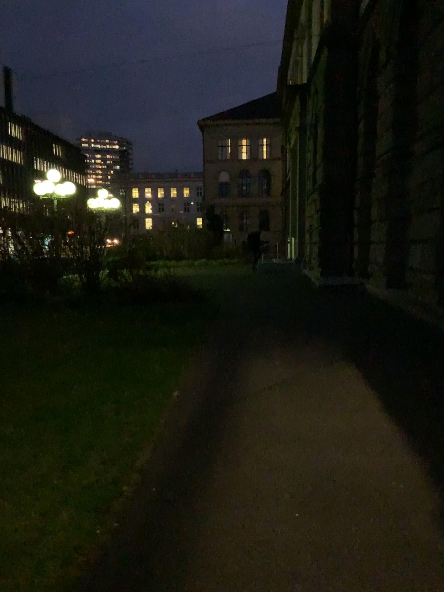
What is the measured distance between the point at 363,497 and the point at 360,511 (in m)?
0.14

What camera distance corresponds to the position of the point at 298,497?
2.76 meters

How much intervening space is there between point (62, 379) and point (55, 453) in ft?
5.37

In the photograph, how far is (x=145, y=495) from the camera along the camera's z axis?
2.82 m

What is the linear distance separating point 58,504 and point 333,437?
190 cm

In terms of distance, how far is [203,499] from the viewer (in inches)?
109

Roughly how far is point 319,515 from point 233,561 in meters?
0.56

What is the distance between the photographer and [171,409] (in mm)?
4191

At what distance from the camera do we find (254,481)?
2947 mm

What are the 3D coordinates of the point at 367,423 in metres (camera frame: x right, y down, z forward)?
(1.12, 1.02, 3.76)

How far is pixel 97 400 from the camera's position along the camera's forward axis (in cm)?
436

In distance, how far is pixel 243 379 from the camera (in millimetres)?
4945

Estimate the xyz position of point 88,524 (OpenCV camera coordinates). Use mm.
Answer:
(-684, 1209, 2520)

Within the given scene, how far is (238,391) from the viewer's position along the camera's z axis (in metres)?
4.62

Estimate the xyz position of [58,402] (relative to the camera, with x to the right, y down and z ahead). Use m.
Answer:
(-1.42, 0.98, 4.27)

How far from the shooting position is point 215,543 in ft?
7.81
